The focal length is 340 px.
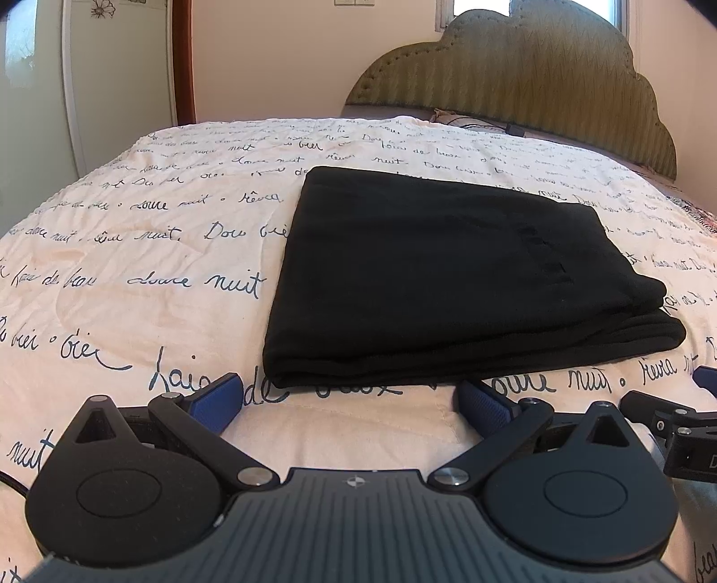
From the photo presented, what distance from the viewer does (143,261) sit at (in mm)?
198

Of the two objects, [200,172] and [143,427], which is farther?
[200,172]

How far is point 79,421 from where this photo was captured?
0.220ft

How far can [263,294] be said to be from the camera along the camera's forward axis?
178 mm

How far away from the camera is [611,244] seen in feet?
0.706

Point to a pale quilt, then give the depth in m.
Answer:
(135, 251), 0.208 m

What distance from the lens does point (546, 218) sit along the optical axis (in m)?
0.228

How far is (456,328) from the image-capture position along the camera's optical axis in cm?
13.6

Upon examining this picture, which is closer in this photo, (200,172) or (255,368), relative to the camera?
(255,368)

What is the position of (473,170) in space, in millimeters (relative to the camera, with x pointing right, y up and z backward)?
(157, 174, -393)

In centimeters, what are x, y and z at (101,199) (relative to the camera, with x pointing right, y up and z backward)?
(-29.2, 12.0, -28.8)

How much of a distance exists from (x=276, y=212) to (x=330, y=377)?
170 millimetres

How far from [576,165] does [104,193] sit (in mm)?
805

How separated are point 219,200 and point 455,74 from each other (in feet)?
4.522

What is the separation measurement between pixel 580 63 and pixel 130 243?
1.900m

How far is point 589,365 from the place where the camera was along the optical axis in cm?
14.5

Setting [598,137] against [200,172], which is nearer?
[200,172]

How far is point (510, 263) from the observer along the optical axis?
0.181 meters
